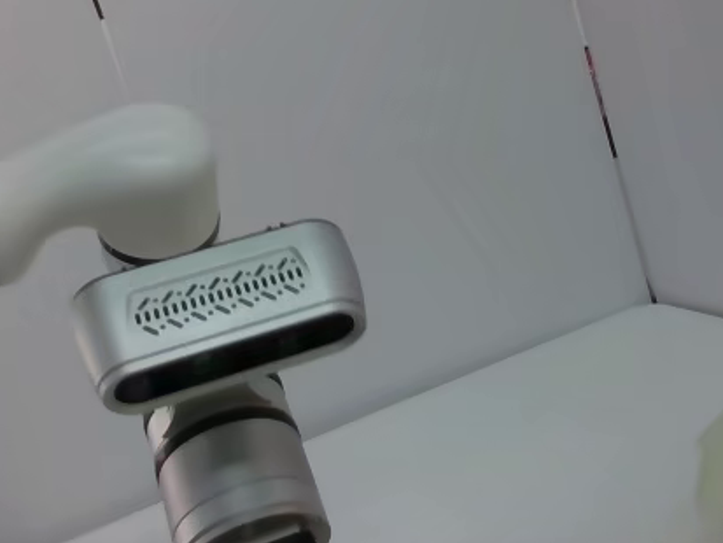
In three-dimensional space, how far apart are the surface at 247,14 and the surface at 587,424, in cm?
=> It's about 43.0 cm.
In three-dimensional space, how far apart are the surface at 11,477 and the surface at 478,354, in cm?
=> It's about 41.2 cm.
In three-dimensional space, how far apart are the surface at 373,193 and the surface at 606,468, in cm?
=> It's about 35.0 cm.
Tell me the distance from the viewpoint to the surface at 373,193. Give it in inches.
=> I'd say 36.7 in.
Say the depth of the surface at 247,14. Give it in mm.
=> Roughly 882 mm.
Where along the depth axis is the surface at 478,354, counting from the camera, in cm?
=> Around 97.7 cm.
